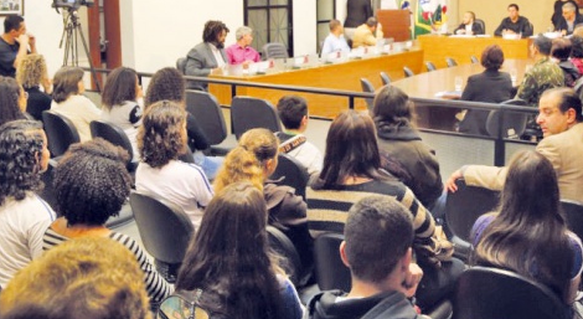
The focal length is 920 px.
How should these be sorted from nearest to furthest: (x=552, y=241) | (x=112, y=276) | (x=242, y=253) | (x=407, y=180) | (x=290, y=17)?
(x=112, y=276)
(x=242, y=253)
(x=552, y=241)
(x=407, y=180)
(x=290, y=17)

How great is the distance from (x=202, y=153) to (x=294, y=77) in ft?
14.1

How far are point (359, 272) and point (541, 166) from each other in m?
1.08

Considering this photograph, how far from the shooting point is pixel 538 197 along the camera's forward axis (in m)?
3.00

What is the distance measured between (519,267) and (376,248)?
0.95 m

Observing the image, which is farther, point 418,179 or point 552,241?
point 418,179

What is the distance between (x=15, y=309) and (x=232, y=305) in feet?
3.22

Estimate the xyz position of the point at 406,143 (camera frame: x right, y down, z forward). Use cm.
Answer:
(54, -8, 436)

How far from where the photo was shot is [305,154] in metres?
4.81

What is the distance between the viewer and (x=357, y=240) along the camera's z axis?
7.29ft

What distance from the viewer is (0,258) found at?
3.16m

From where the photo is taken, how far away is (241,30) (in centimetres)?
1014

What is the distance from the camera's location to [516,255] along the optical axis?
2974 millimetres

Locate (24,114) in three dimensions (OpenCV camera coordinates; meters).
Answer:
(-1.53, -0.26, 5.35)

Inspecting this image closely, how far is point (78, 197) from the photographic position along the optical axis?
9.33ft

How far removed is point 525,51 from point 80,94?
868 centimetres

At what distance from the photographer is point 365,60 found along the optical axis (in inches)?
471

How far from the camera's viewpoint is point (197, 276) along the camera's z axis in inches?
96.1

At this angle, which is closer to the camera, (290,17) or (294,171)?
(294,171)

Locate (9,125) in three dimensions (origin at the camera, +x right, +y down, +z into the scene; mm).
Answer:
(-1053, -125, 3484)

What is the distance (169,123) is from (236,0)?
357 inches

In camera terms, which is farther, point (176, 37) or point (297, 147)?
point (176, 37)

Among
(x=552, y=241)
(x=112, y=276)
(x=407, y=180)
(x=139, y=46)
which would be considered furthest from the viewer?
(x=139, y=46)
